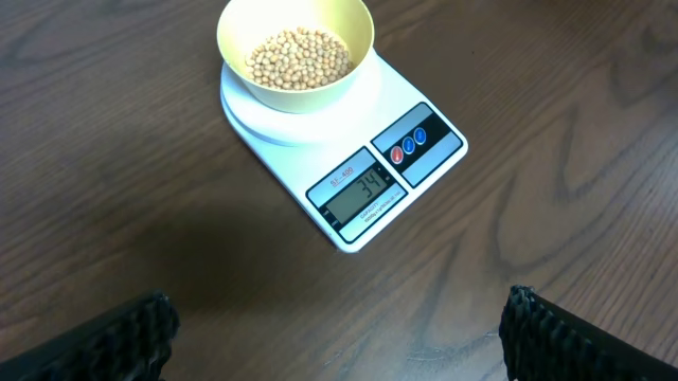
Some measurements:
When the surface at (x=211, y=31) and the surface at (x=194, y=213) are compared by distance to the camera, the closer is the surface at (x=194, y=213).
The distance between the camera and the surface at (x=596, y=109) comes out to 345 mm.
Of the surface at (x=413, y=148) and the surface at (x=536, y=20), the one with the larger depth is the surface at (x=536, y=20).
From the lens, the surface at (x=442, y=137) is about 304 mm away.
